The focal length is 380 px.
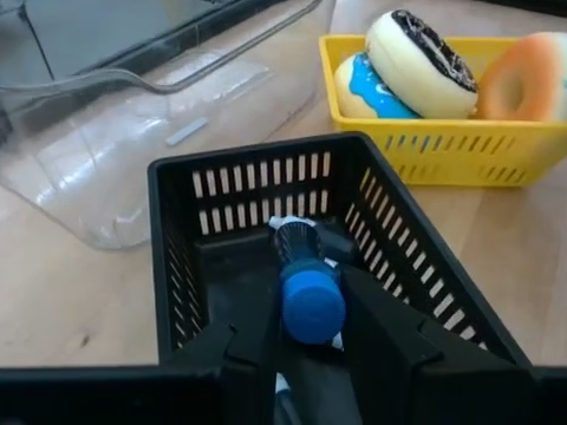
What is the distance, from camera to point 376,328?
7.4 cm

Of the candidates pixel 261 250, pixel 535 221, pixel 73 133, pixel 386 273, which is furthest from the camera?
pixel 535 221

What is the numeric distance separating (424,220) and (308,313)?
0.09 metres

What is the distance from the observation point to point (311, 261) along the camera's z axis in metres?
0.10

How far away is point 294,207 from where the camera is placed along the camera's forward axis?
21.6 centimetres

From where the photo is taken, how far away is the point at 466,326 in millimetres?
142

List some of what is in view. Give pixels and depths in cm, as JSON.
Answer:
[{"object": "blue-capped tube", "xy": [306, 283], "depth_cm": 9.1}]

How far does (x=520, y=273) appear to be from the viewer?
0.21 meters

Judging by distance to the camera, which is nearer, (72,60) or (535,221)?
(535,221)

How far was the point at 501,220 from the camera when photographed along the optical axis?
0.23 meters

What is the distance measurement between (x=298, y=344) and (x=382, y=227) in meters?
0.07

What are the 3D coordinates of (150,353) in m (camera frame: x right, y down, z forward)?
(-0.061, 0.064, 0.171)

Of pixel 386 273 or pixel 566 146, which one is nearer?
pixel 386 273

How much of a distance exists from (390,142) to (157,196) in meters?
0.13

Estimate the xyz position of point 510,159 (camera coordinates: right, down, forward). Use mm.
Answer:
(134, -31, 229)

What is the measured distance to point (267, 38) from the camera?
8.60 inches

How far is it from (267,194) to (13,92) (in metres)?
0.12

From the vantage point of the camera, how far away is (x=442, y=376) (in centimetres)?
5.2
